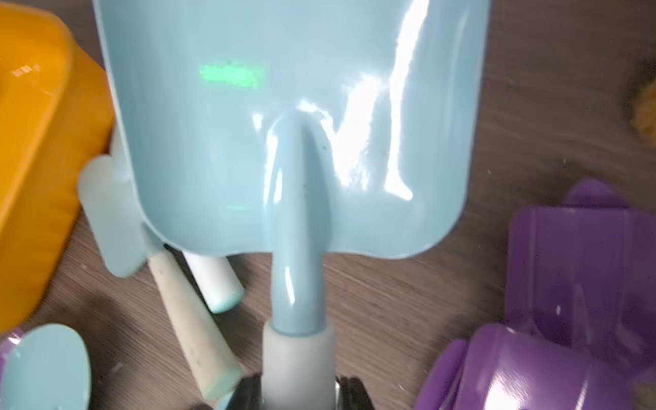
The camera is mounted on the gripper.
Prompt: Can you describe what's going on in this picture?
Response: A shiny, light blue shovel-like tool with a white handle is held up close to the camera. Below it, several plastic items are spread over a brown wood-look surface, including purple pieces on the right and an orange container-like object on the left. The items in the background look a little blurry.

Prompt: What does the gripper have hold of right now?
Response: A light blue shovel with a white handle

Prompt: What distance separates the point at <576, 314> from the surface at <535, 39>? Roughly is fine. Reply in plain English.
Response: About 0.17 m apart.

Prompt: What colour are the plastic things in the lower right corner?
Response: They are purple.

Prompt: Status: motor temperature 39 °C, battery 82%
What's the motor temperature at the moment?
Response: 39 °C

